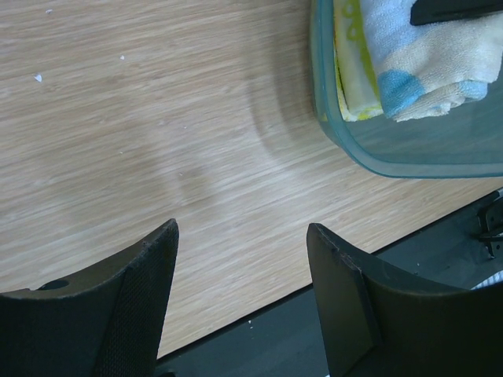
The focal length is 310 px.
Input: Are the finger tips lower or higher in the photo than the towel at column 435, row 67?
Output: lower
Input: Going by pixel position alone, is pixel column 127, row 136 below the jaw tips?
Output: no
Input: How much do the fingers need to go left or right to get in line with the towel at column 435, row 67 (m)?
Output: right: 0.123
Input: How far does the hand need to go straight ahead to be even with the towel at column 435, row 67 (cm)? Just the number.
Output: 10.5
